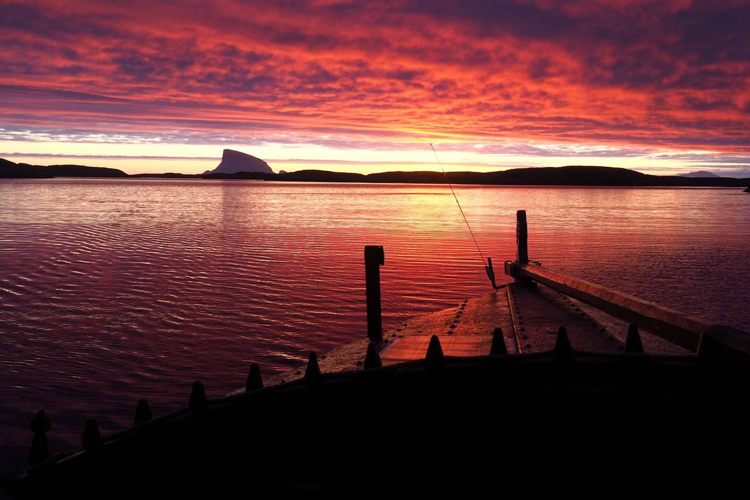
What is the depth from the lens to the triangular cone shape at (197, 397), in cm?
402.7
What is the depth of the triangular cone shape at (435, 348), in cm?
378.5
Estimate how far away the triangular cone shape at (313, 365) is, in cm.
392.0
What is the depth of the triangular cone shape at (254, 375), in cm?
430.5
